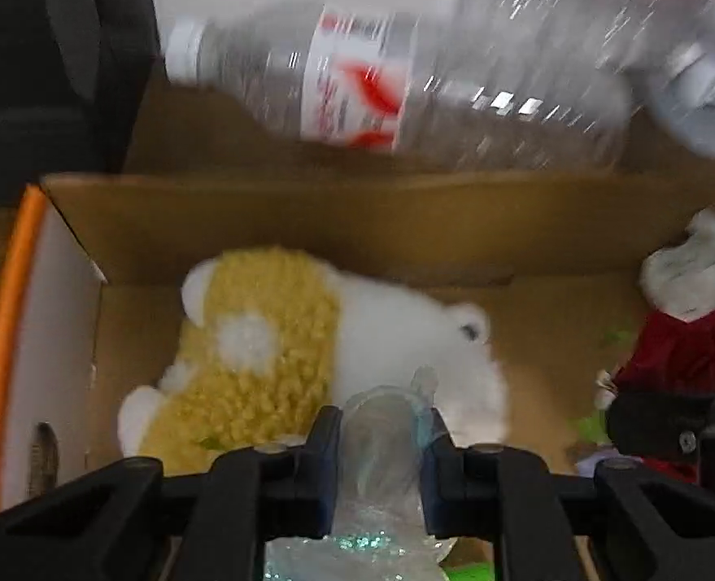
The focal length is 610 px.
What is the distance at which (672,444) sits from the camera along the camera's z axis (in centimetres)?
13.1

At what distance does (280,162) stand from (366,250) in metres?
0.083

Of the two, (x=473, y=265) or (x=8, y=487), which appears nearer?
(x=8, y=487)

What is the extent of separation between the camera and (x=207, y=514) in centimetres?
7.9

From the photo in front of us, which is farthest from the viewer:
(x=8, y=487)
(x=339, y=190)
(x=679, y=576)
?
(x=339, y=190)

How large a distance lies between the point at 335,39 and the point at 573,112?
11.3cm

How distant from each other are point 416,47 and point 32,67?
166 mm

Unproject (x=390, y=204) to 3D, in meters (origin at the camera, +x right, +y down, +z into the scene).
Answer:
(0.012, -0.031, 0.222)

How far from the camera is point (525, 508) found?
0.266 feet

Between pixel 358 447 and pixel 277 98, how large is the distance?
7.44 inches

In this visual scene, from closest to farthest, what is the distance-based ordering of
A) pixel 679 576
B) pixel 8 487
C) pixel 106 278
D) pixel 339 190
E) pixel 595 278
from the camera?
pixel 679 576
pixel 8 487
pixel 339 190
pixel 106 278
pixel 595 278

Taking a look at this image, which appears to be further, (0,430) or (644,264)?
(644,264)

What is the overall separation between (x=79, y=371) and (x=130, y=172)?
4.52 inches

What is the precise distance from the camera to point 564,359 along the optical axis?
10.08 inches

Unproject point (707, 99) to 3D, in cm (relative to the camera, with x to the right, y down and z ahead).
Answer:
(22.0, -12.0, 32.4)

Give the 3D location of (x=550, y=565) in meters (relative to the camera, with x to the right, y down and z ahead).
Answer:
(0.023, 0.034, 0.066)

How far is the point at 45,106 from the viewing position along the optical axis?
0.732 ft

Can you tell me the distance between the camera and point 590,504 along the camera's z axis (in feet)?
0.291

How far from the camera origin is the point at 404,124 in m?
0.269

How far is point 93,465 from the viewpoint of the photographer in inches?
8.54

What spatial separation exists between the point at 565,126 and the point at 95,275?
0.715 feet

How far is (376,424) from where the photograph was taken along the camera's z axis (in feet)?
0.439
